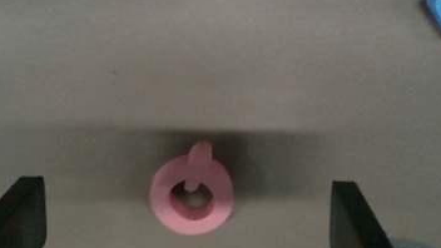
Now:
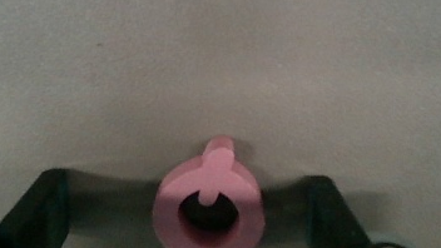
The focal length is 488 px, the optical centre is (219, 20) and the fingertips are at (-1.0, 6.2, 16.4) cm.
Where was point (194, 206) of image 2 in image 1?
[181, 191]
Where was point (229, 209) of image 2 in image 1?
[207, 194]
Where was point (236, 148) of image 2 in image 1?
[214, 149]
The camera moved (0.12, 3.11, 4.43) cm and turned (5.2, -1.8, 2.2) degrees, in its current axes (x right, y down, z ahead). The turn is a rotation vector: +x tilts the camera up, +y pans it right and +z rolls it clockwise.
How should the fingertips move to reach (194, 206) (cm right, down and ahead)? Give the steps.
In image 1: (181, 191)
Lens distortion: small
Corrected for the turn = (181, 191) rotated by (-5.2, 1.8, -2.2) degrees = (203, 243)
Shift in y = 243 - 206 = 37 px
Pixels from centre = 243 - 20 = 223 px
Depth = (focal length * move down - pixels from centre * move ahead) / shift = (488 * 3.11 - 223 * 4.43) / 37 = (1517.68 - 987.89) / 37 = 529.79 / 37 = 14.3 cm
Right of the camera = (x - centre x) * depth / focal length = (194 - 219) * 14.3 / 488 = -0.7 cm
Down from the camera = (y - centre y) * depth / focal length = (206 - 20) * 14.3 / 488 = 5.5 cm
From the fingertips = (right, down, depth) - fingertips = (-0.7, 5.5, 14.3) - (-1.0, 6.2, 16.4) = (0.3, -0.7, -2.1) cm
Is that point where the fingertips would close? yes
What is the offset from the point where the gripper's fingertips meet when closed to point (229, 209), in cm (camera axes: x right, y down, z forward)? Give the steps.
In image 1: (207, 194)
Lens distortion: small
Corrected for the turn = (207, 194) rotated by (-5.2, 1.8, -2.2) degrees = (230, 246)
Shift in y = 246 - 209 = 37 px
Pixels from centre = 246 - 20 = 226 px
Depth = (focal length * move down - pixels from centre * move ahead) / shift = (488 * 3.11 - 226 * 4.43) / 37 = (1517.68 - 1001.18) / 37 = 516.5 / 37 = 14.0 cm
Right of the camera = (x - centre x) * depth / focal length = (229 - 219) * 14.0 / 488 = 0.3 cm
Down from the camera = (y - centre y) * depth / focal length = (209 - 20) * 14.0 / 488 = 5.4 cm
From the fingertips = (right, down, depth) - fingertips = (0.3, 5.4, 14.0) - (-1.0, 6.2, 16.4) = (1.3, -0.8, -2.4) cm
Is that point where the fingertips would close? yes
